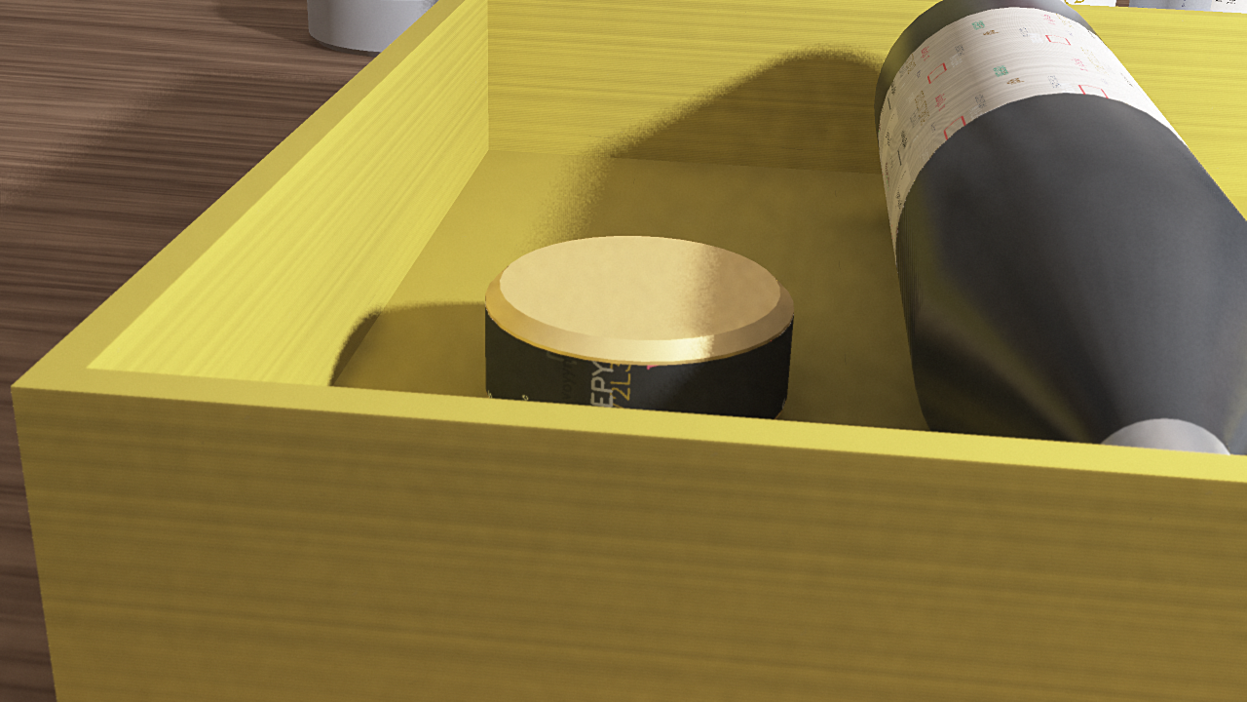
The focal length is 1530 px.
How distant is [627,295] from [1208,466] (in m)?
0.188

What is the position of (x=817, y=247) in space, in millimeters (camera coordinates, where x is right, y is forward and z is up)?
(70, 553, 38)

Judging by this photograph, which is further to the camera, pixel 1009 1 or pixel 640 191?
pixel 640 191

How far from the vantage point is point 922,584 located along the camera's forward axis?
26.3cm

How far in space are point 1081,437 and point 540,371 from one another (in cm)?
14.2

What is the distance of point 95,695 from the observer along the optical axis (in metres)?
0.292

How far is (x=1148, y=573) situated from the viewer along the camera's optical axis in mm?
257

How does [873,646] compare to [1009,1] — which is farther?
[1009,1]

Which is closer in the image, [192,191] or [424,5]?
[192,191]

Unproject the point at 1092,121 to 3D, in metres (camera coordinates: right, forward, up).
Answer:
(0.119, 0.388, 0.058)

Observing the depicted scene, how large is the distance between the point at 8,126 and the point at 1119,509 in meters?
0.560

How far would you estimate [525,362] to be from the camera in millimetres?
396

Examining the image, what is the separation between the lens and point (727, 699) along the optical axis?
10.90 inches

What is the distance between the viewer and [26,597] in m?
0.340

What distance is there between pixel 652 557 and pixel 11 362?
0.864 feet

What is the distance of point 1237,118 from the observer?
2.003ft

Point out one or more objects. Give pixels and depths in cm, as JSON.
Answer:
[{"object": "bottle", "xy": [1056, 239], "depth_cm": 33.8}]

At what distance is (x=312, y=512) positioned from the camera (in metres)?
0.270
